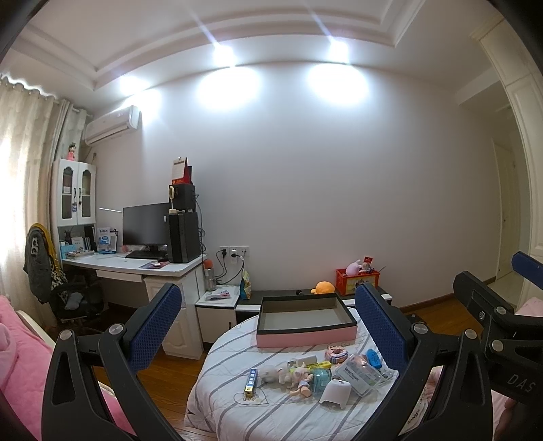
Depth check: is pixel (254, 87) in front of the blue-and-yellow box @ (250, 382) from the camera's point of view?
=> No
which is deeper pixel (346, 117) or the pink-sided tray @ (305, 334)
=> Pixel (346, 117)
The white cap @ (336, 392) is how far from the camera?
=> Around 0.9 ft
